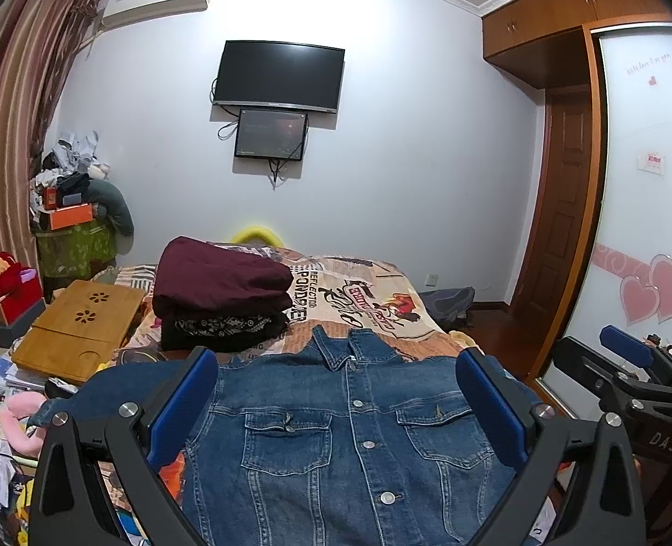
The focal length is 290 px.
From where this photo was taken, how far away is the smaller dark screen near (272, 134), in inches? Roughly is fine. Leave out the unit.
56
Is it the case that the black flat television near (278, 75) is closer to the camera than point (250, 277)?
Nope.
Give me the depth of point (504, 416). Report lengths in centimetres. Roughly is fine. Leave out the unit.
7
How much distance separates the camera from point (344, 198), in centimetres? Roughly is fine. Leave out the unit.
172
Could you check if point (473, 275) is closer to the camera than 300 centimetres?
Yep.
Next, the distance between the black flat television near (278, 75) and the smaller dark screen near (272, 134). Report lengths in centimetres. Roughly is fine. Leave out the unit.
37
